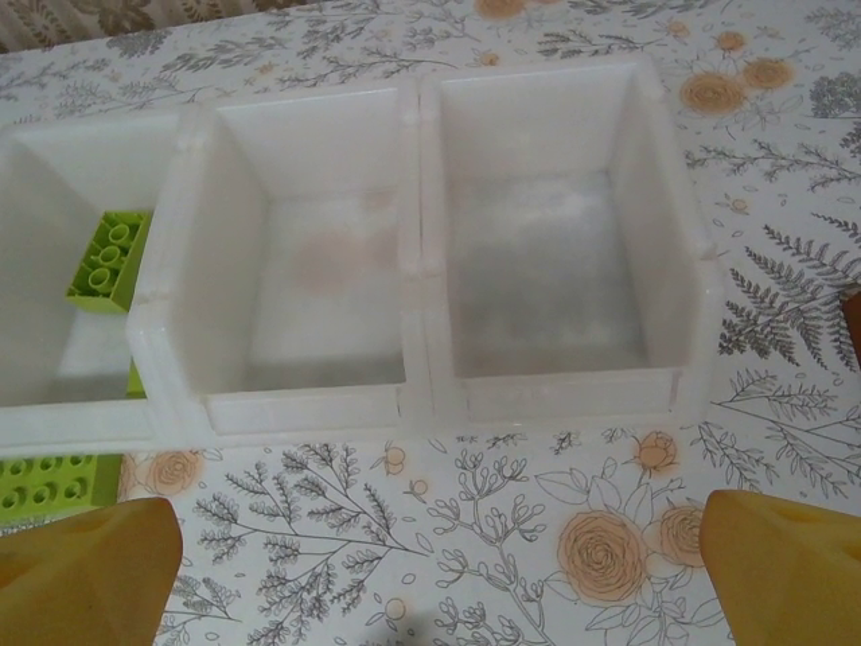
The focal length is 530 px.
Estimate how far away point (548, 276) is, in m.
0.302
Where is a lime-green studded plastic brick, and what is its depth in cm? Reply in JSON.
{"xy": [102, 285], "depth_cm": 30.8}
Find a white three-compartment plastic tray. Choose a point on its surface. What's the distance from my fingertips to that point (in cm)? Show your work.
Where the fingertips would meet: at (441, 522), depth ≈ 9.3 cm
White three-compartment plastic tray: at (312, 245), depth ≈ 32.9 cm
Forward = object depth - fingertip depth = 32.9 - 9.3 = 23.6 cm
Right of the fingertips ≈ -7.7 cm
Down from the fingertips ≈ -8.4 cm
Distance = √(forward² + right² + down²) = √(23.6² + (-7.7)² + (-8.4)²) = 26.2 cm
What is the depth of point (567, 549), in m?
0.241
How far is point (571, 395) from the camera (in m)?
0.231
